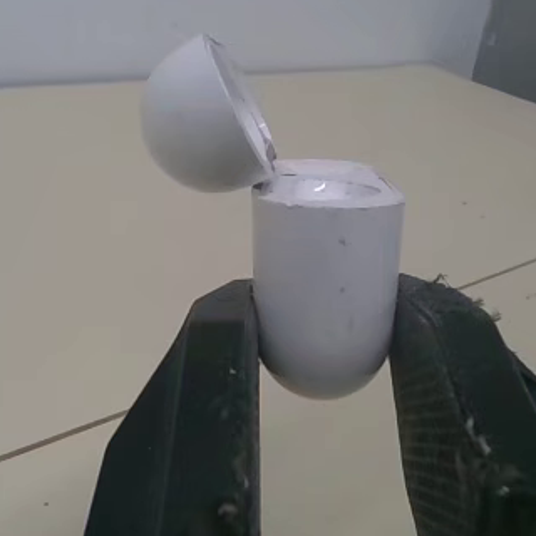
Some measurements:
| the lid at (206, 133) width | 1.5 centimetres |
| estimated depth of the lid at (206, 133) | 8.2 centimetres |
